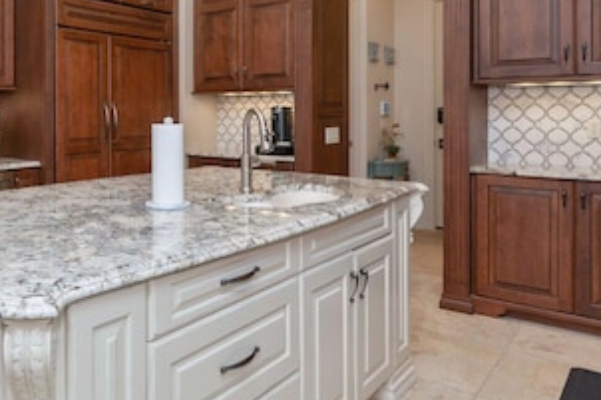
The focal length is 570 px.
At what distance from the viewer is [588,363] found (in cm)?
330

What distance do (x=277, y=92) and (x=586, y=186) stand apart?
2232 mm

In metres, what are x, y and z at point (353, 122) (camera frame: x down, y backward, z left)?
(-0.78, -5.73, -0.47)

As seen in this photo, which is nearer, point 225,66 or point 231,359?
point 231,359

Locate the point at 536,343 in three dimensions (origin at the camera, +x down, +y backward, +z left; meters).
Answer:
(0.74, -3.50, -1.21)

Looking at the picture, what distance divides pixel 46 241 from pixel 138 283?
0.31 m

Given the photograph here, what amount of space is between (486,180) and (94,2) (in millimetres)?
2918

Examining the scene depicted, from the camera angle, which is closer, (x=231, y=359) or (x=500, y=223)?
(x=231, y=359)

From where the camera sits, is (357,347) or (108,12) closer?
(357,347)

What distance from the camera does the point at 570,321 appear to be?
3670 millimetres

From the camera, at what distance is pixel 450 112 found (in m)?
3.74

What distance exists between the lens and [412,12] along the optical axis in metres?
6.19

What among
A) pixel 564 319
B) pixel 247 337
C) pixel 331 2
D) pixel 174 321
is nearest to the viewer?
pixel 174 321

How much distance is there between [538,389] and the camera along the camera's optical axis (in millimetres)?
2964

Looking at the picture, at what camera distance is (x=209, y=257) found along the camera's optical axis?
1.34 m

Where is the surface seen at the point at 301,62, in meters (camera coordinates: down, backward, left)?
(-1.00, -4.13, 0.01)

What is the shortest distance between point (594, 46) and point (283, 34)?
77.3 inches

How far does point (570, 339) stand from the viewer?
3596mm

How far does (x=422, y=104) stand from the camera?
20.4 feet

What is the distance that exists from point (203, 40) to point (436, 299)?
8.72 feet

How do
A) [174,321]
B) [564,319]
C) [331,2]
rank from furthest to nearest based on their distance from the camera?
[331,2] → [564,319] → [174,321]

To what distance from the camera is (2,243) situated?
129cm

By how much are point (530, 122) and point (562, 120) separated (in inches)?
6.8
